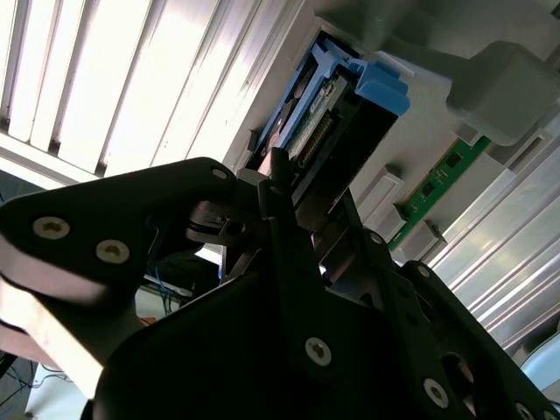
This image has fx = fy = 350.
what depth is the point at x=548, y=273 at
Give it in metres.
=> about 0.349 metres
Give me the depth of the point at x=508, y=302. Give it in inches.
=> about 14.5 inches
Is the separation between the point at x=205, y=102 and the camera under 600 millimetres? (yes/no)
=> yes
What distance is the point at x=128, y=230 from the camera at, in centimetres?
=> about 7.6 centimetres
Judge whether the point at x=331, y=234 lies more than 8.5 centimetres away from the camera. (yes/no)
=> yes
